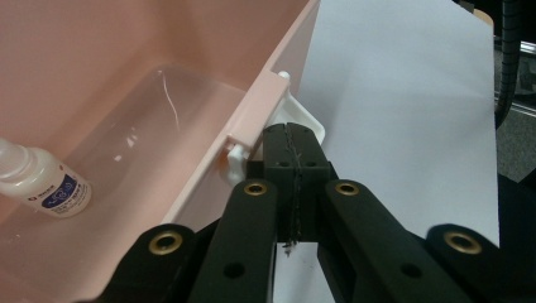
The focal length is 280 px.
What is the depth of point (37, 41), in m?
0.172
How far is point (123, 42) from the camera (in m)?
0.231
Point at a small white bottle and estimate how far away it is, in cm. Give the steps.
Pixel: (41, 186)
Edge pixels: (28, 204), (51, 155)
Size in pixels = √((51 - 28)² + (204 - 155)²) = 54 px
True size ≈ 3.0 cm
Depth = focal length · true size / size in pixels = 280 · 3.0 / 54 = 15.6 cm
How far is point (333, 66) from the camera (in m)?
0.288
